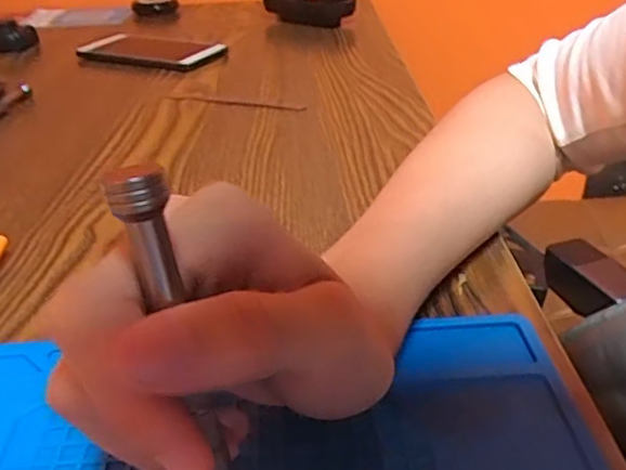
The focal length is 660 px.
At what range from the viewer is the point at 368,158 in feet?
1.360

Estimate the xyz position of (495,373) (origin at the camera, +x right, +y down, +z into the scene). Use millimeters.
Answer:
(65, 49, 234)

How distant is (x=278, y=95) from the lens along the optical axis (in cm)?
52.7

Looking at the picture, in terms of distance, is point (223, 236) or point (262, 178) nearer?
point (223, 236)

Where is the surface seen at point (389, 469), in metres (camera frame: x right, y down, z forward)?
(0.023, 0.071, 0.201)

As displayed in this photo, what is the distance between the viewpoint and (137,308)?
0.129 metres

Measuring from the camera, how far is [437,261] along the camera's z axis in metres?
0.252

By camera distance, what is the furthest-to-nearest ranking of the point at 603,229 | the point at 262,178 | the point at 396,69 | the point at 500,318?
the point at 603,229 > the point at 396,69 > the point at 262,178 > the point at 500,318

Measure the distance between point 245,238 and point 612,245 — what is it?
86.0 cm

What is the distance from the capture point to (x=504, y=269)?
0.995 feet

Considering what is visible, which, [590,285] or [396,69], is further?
[590,285]

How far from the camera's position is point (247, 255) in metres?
0.149

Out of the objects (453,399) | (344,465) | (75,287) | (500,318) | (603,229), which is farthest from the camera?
(603,229)

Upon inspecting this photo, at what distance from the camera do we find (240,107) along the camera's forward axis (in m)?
0.505

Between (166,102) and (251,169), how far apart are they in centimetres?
14.9

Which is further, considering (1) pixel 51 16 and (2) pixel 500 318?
(1) pixel 51 16

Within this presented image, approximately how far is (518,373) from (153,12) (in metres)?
0.725

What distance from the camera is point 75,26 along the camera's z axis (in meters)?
0.820

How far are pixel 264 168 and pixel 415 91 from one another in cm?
17.8

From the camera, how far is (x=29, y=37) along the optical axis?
2.352ft

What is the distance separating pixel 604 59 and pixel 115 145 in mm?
300

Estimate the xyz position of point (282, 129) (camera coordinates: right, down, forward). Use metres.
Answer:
(-0.022, -0.074, 0.464)

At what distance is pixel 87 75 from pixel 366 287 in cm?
50.4
